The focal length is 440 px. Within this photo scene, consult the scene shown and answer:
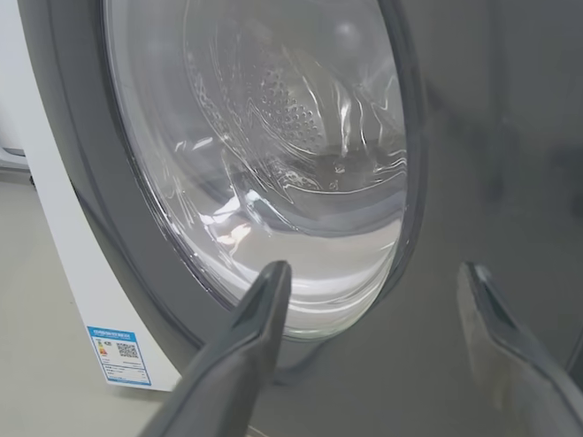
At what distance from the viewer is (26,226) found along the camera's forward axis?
3.686 ft

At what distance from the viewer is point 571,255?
0.111 meters

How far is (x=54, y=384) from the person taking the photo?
0.710 metres

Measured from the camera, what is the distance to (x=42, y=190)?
0.506 m

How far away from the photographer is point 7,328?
820mm

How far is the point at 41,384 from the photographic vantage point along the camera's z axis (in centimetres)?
71.2

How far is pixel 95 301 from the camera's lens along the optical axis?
22.80 inches

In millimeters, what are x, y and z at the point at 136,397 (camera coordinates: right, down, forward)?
(-218, 257, 676)

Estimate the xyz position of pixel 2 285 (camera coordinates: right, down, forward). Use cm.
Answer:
(-54.3, 12.7, 92.8)

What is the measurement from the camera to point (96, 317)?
0.595m

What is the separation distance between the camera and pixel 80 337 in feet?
2.596
